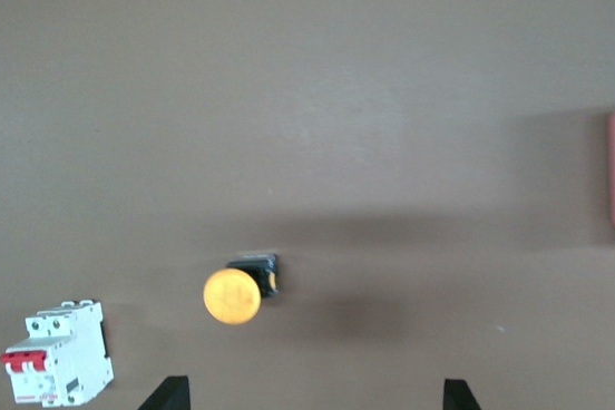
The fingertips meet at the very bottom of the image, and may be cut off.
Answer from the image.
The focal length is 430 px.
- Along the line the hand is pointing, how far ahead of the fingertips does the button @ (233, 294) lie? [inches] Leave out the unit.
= 5.2
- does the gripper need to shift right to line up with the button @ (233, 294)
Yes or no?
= no
